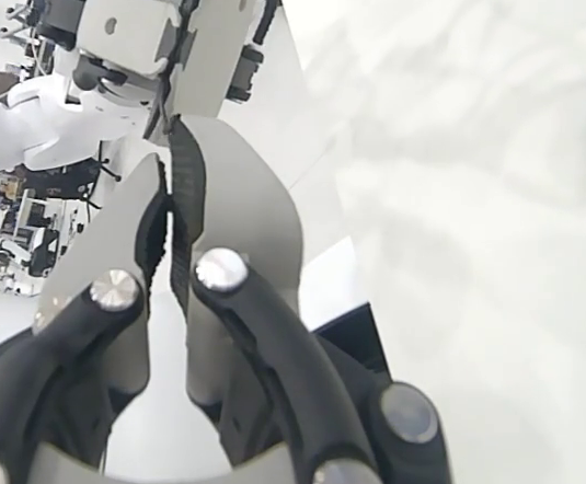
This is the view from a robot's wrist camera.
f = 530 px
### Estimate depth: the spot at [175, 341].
18.1 inches

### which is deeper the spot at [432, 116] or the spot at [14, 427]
The spot at [432, 116]

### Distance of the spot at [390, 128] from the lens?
13.1 inches

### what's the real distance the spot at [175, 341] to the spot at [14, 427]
16.0 inches

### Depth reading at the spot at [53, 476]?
2.4 inches

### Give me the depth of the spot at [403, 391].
3.3 inches

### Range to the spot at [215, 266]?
3.4 inches

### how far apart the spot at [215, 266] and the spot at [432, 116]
9.9 inches

